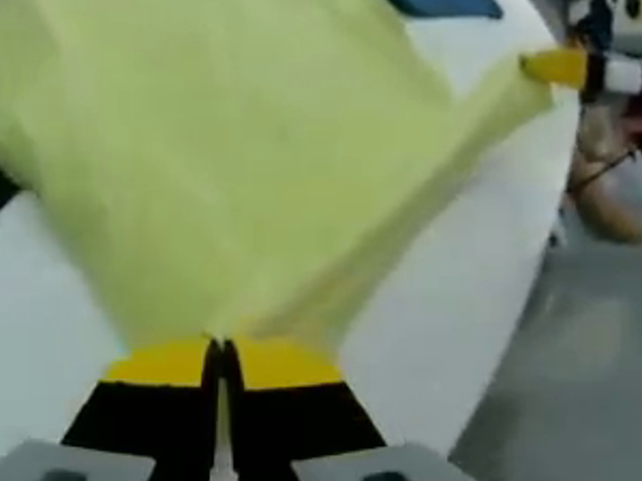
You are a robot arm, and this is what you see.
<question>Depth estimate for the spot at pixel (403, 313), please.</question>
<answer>approximately 258mm</answer>
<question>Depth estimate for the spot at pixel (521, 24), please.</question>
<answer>approximately 580mm</answer>
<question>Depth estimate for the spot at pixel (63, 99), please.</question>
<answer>approximately 152mm</answer>
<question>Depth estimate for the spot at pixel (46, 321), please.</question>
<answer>approximately 146mm</answer>
